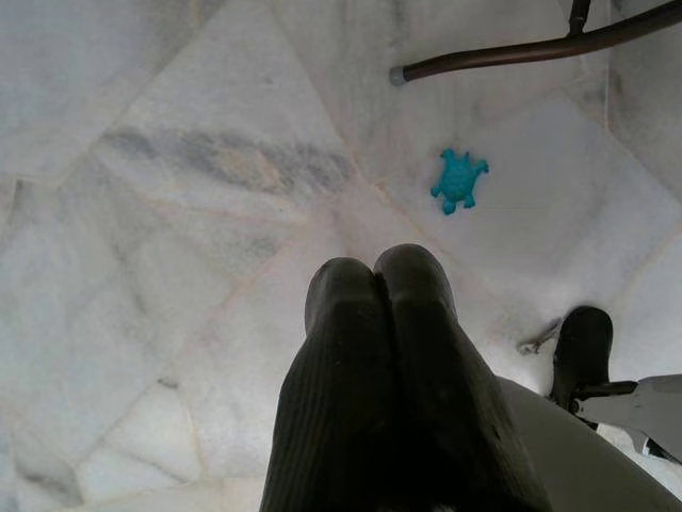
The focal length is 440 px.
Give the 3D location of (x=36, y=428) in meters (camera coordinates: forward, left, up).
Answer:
(0.675, 0.479, -0.270)

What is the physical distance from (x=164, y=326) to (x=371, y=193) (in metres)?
0.373

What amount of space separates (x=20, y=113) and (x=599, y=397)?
915 mm

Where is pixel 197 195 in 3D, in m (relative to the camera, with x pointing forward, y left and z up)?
(0.657, 0.221, 0.090)

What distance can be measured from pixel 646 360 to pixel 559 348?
127mm

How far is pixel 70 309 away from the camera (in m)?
0.671

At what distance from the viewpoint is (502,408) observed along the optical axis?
66 millimetres

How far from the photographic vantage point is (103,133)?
0.666 m

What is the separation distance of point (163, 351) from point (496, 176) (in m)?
0.562

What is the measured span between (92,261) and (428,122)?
1.818 ft

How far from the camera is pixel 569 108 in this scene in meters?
0.625

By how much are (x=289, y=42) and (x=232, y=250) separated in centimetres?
32.3

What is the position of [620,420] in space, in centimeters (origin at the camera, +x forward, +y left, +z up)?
(47.0, -30.3, -18.1)

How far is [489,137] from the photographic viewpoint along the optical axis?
62.9 centimetres

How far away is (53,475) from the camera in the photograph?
67.4 cm

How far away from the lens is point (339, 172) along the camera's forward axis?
64.3cm

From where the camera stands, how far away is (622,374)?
620 mm

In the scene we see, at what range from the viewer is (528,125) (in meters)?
0.627
